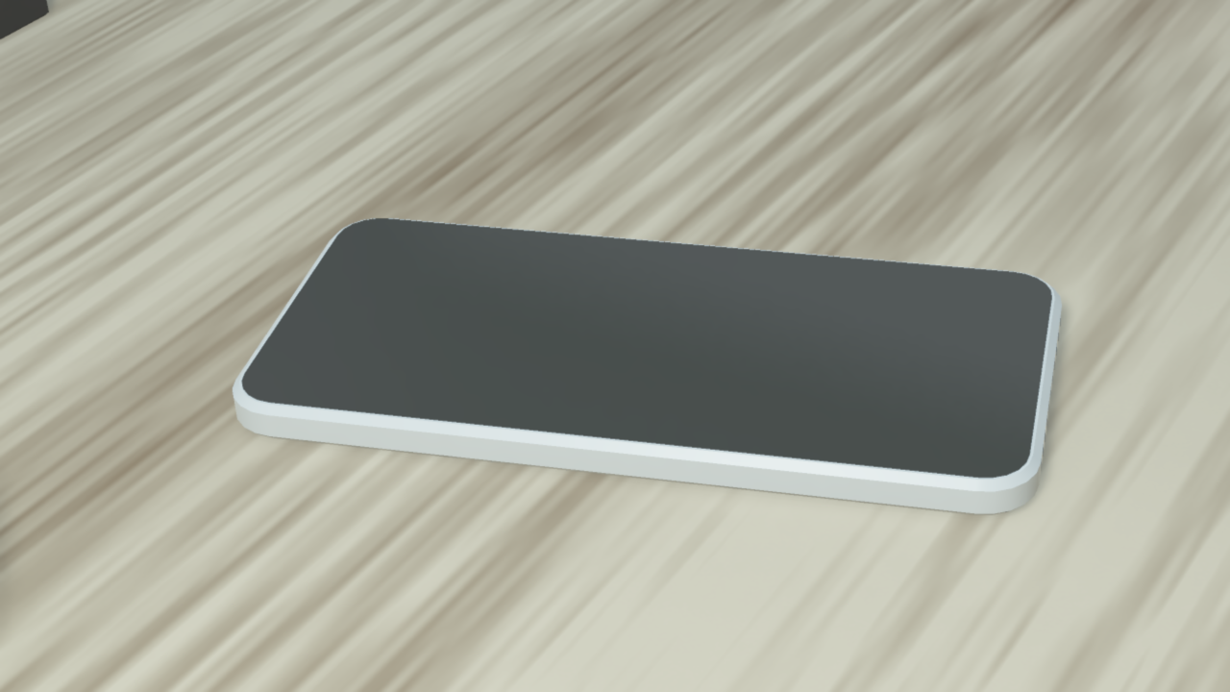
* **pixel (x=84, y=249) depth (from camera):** 49.1 centimetres
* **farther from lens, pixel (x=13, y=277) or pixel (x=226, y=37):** Pixel (x=226, y=37)
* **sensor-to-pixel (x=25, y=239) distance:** 49.6 centimetres
